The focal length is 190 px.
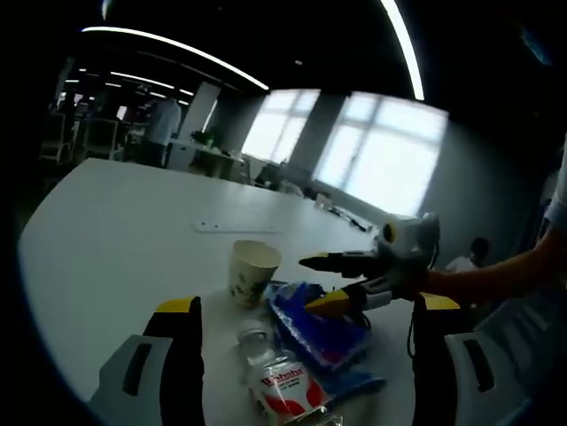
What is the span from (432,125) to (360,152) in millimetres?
1215

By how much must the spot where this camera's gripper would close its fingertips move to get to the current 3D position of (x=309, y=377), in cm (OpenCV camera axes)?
(0.9, 8.4, -0.7)

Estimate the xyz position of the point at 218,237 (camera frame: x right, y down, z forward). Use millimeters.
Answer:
(-189, 41, 393)

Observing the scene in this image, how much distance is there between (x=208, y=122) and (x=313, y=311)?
20.225ft

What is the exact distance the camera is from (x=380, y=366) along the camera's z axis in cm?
19.6

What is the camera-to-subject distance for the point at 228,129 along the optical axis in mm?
4826

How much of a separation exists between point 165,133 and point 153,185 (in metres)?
2.034

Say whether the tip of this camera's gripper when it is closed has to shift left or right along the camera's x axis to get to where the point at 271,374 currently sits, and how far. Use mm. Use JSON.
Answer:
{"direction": "left", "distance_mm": 22}

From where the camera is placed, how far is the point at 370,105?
248.6 centimetres

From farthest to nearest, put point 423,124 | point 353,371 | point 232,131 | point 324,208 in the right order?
point 232,131, point 423,124, point 324,208, point 353,371

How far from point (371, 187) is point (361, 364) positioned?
2.543 metres

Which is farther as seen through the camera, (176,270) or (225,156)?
(225,156)

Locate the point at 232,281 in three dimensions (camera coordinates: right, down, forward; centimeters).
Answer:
(-9.1, 8.2, 22.3)

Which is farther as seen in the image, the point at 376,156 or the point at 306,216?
the point at 376,156

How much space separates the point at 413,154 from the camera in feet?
6.965

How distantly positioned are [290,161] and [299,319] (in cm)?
336.1

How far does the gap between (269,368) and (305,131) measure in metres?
3.547

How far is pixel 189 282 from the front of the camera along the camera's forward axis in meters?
0.227

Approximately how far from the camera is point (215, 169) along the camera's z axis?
10.491 feet

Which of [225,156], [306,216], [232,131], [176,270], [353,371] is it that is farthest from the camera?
[232,131]

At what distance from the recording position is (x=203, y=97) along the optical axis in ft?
12.885

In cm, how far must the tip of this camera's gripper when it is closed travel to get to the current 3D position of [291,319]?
11.9

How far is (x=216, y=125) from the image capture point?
4832mm

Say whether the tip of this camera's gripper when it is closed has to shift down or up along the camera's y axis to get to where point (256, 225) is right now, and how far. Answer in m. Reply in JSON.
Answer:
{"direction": "up", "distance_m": 0.030}

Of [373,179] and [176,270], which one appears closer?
[176,270]

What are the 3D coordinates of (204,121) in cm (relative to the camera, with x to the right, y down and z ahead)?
(-281.3, -279.9, 431.4)

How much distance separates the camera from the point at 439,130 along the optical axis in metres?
1.856
